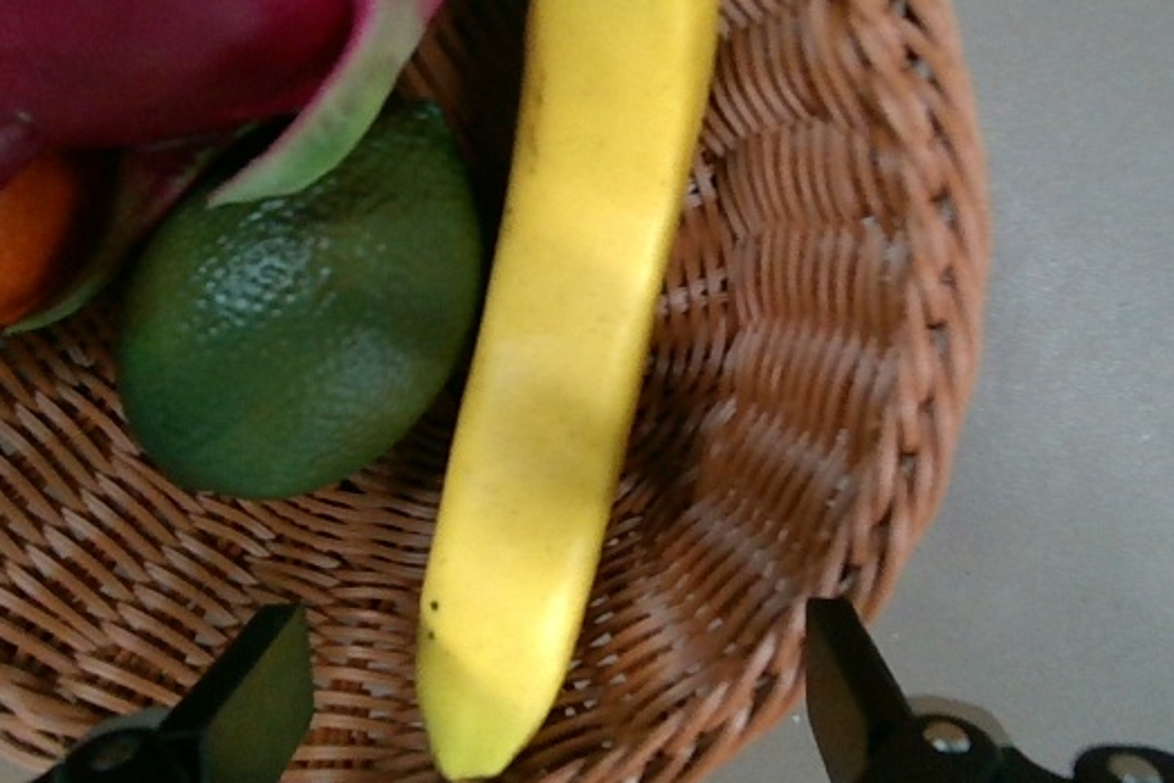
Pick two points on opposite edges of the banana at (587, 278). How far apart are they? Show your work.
True size: about 3.2 cm
Edge pixels: (495, 263), (659, 290)
Size in pixels = sqrt((659 - 495)^2 + (290 - 263)^2) = 166 px
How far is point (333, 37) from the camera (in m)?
0.131
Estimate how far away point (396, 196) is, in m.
0.155
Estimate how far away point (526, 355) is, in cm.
16.6
